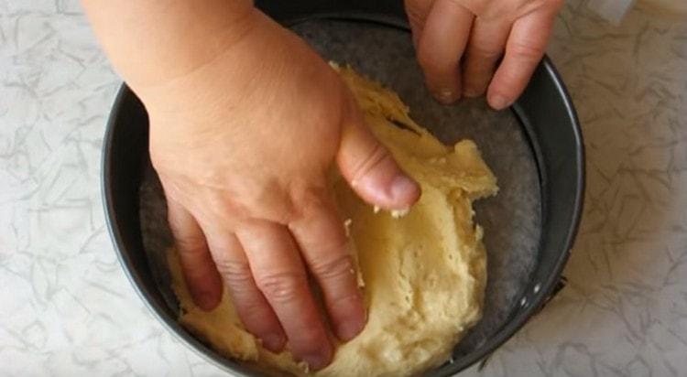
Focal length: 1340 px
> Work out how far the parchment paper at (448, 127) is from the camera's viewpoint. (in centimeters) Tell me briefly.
Roughly 73.0 centimeters from the viewpoint.
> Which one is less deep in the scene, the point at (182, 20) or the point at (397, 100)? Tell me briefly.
The point at (182, 20) is nearer.
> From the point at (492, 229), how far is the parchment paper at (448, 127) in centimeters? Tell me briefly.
Around 6.4 centimeters.
